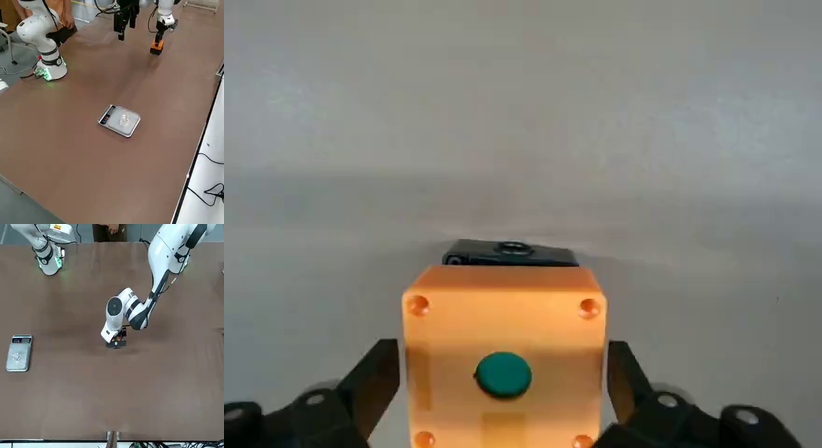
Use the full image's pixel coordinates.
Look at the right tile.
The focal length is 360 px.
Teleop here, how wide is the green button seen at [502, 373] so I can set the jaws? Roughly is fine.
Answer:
2cm
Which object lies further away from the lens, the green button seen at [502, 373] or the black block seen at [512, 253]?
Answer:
the black block
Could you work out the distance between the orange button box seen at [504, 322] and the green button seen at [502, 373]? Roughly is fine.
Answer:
2cm
